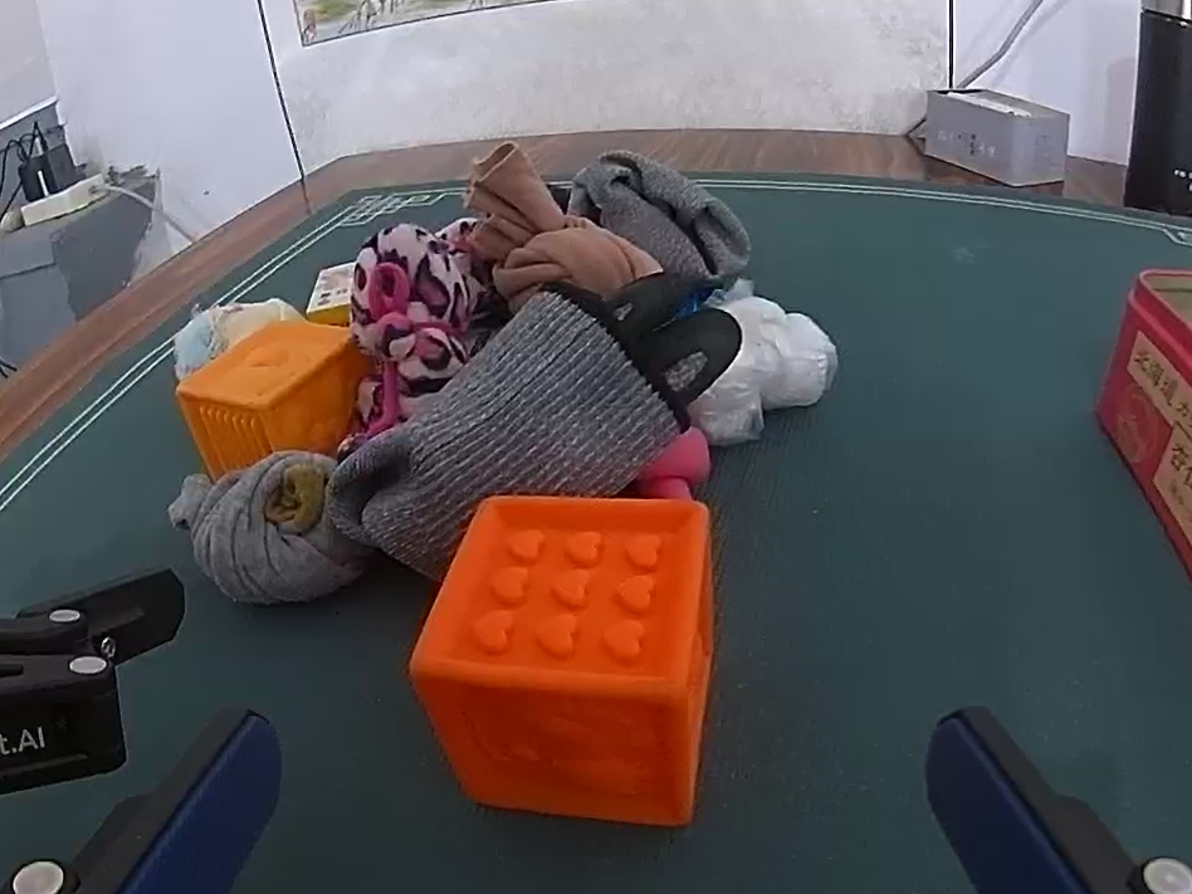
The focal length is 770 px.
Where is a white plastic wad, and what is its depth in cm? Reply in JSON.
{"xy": [775, 362], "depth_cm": 25.8}
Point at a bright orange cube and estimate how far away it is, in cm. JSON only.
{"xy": [573, 658], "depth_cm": 13.9}
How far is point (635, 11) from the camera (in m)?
0.64
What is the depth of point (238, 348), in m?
0.26
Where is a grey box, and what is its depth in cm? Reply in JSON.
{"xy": [995, 136], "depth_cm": 50.0}
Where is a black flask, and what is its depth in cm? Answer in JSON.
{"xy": [1171, 98], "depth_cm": 42.1}
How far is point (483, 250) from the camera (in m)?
0.28
